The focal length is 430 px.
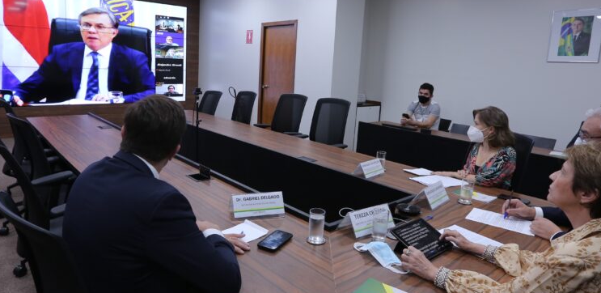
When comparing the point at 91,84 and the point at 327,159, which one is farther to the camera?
the point at 91,84

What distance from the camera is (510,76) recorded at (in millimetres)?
5479

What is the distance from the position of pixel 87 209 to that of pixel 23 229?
24cm

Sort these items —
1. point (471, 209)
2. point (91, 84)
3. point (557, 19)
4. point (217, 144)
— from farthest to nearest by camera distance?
point (91, 84), point (557, 19), point (217, 144), point (471, 209)

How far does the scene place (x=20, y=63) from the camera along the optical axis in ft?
21.5

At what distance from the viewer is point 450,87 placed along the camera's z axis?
6094 mm

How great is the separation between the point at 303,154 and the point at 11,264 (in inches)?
82.9

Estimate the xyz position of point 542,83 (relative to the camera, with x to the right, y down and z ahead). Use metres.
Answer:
(2.82, -0.73, 5.20)

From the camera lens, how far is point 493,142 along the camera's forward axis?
264 cm

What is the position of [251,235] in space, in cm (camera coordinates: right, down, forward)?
(-19, 34, 161)

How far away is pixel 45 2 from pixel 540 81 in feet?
23.5

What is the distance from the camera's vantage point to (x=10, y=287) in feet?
7.75

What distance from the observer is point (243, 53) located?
7.49 m

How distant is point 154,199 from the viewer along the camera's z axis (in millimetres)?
1071

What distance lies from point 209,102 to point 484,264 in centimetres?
477

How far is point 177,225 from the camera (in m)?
1.09

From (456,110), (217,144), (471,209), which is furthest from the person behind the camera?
(456,110)

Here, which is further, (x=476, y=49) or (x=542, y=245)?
(x=476, y=49)

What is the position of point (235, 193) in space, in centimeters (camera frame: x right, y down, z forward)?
(-33, 24, 213)

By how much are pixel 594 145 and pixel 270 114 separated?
6.17 meters

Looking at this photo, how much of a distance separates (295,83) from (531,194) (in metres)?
3.60

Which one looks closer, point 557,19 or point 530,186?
point 530,186

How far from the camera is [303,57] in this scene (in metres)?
6.33
